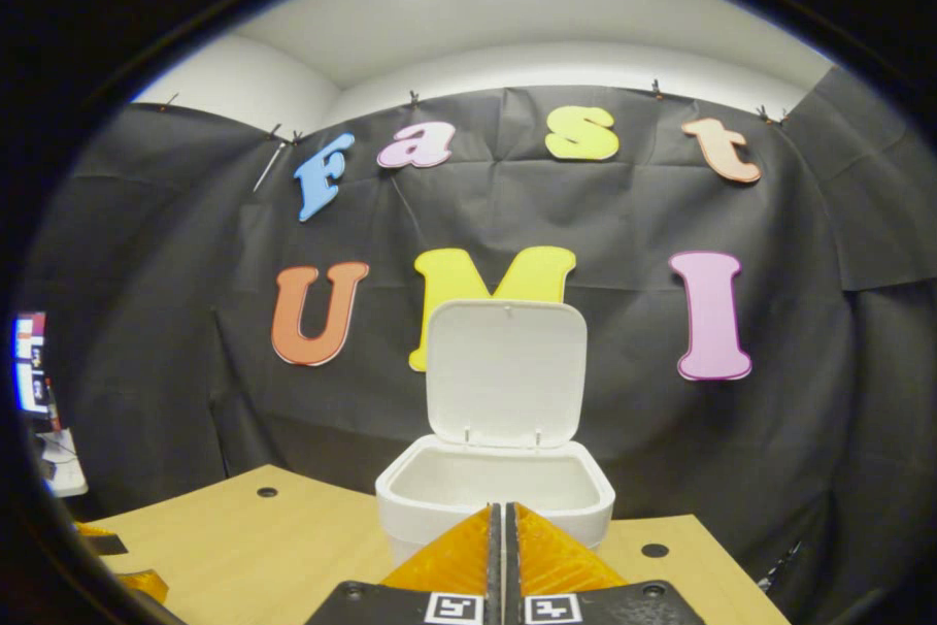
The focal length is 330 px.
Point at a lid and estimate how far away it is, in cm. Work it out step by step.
Location: (505, 355)
Edges: (426, 369), (583, 376)
Apparent size = √((583 − 426)² + (376 − 369)²) = 157 px
Actual size ≈ 18.4 cm
Depth = focal length × actual size / apparent size = 330 × 18.4 / 157 = 38.7 cm
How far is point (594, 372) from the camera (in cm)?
61.4
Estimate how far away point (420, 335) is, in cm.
68.2
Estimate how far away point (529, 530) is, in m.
0.119
